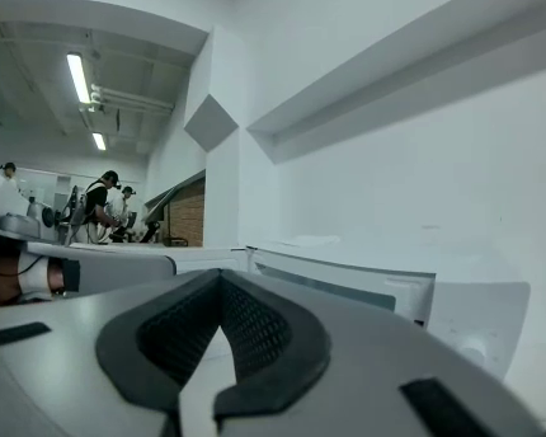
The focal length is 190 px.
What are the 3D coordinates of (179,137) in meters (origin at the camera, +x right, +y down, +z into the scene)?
(-1.143, -0.990, 2.031)

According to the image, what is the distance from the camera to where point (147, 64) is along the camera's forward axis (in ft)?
5.870

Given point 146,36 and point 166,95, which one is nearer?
point 146,36

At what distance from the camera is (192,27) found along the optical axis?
0.688 metres

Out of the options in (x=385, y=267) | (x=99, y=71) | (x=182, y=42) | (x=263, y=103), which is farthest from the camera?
(x=99, y=71)

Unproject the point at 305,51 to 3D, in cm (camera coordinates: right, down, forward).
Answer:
(14.3, -55.0, 51.0)

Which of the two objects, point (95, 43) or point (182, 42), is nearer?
point (182, 42)

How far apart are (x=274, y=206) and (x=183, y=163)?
1.403 meters

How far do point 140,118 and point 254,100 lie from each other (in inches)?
149.03

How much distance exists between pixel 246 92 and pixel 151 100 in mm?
2653

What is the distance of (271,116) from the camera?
0.706 metres

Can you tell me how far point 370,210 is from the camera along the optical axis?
0.588 meters

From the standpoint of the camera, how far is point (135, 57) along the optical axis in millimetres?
1535

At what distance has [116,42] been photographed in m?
1.230

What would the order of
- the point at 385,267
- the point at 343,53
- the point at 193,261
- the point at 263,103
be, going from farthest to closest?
1. the point at 263,103
2. the point at 343,53
3. the point at 193,261
4. the point at 385,267

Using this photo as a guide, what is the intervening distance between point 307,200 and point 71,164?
5.617 m

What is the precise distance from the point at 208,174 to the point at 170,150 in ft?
6.030

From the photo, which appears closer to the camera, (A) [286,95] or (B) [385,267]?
(B) [385,267]

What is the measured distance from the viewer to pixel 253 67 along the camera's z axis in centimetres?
73.8

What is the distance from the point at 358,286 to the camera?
26.5 centimetres

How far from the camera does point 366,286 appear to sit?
0.257 meters

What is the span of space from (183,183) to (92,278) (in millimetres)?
2021

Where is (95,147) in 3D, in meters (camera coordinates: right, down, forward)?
(-4.468, -1.642, 3.306)
